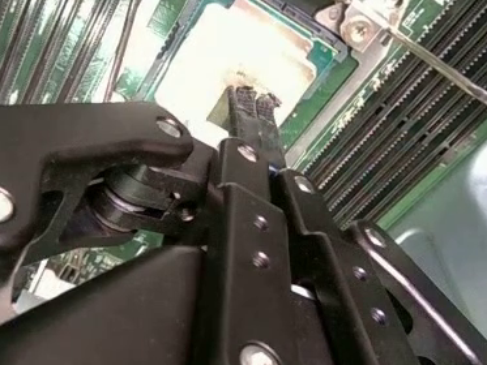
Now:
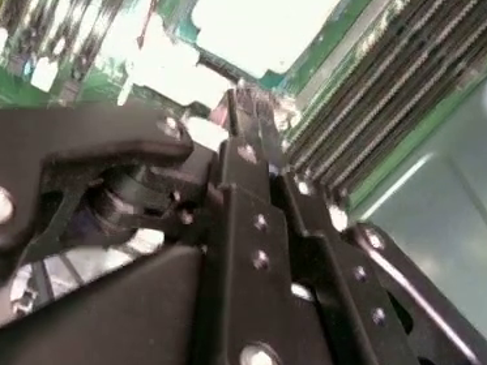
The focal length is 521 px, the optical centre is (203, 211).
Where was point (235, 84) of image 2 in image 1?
hidden
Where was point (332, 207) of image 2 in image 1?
hidden
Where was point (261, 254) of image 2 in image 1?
on the gripper
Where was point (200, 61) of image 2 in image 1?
hidden
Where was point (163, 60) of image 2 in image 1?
hidden
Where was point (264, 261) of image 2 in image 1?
on the gripper
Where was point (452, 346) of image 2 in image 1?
on the gripper
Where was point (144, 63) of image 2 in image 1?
hidden
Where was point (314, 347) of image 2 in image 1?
on the gripper
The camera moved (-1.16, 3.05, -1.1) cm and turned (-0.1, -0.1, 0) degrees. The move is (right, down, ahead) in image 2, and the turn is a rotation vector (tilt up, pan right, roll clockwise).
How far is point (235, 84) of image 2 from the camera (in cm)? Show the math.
In image 1: hidden, so can't triangulate
Depth by eye ≈ 19.9 cm
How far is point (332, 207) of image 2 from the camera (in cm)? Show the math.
In image 1: hidden, so can't triangulate
Depth by eye ≈ 22.6 cm
